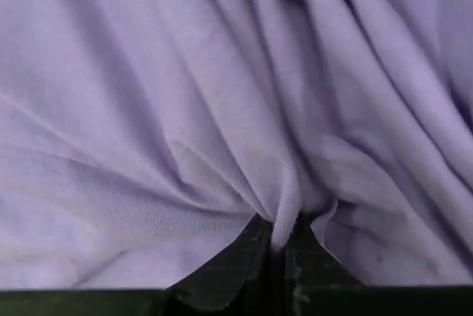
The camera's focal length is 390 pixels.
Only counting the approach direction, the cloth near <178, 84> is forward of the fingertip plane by 2.2 cm.
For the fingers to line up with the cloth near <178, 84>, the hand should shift 3.2 cm to the left.
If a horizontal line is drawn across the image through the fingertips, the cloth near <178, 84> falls above it.
